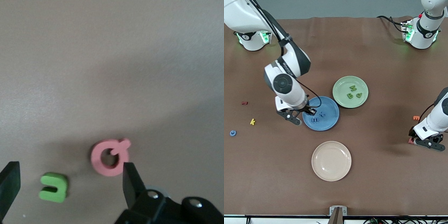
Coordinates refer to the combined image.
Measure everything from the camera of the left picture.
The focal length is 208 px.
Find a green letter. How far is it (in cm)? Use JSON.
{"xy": [54, 187], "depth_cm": 19.8}
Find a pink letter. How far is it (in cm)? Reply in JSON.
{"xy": [109, 157], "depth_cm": 19.1}
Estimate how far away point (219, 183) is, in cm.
18.3
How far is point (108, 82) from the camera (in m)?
0.189
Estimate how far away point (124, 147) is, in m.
0.182
